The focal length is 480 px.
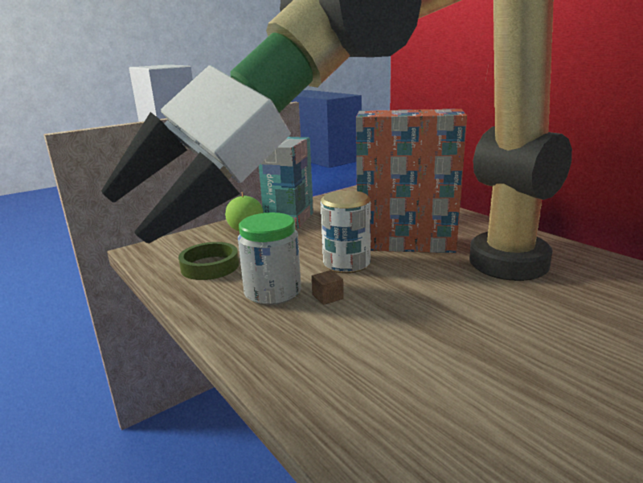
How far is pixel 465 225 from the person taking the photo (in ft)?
2.92

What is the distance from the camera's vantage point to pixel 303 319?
24.18 inches

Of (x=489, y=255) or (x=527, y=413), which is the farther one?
(x=489, y=255)

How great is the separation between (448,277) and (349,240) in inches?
6.09

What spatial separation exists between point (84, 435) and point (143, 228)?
1188mm

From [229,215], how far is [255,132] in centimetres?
51.2

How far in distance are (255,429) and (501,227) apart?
439 millimetres

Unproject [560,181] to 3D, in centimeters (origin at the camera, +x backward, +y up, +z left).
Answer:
(-65.9, 8.2, -32.7)

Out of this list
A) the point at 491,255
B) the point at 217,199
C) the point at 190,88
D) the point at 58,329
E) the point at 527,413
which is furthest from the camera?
the point at 58,329

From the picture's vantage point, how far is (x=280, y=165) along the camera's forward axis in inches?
33.97

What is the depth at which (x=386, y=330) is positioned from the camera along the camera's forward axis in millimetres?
585

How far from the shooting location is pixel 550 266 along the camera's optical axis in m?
0.71

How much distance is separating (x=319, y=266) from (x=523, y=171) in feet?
1.06

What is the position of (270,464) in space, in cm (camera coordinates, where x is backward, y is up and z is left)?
(-118.9, -55.0, 12.6)

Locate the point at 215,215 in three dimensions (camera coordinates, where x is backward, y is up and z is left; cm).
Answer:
(-129.8, 7.0, 28.4)

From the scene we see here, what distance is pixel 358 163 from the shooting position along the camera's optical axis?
74.7 centimetres

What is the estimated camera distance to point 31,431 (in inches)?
52.04

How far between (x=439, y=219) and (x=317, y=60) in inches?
16.73

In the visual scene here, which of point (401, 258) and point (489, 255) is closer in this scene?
point (489, 255)

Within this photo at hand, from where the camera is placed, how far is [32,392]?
1.47m

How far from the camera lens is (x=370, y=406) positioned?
466mm

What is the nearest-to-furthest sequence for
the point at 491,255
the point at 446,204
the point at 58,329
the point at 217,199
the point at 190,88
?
the point at 217,199
the point at 190,88
the point at 491,255
the point at 446,204
the point at 58,329
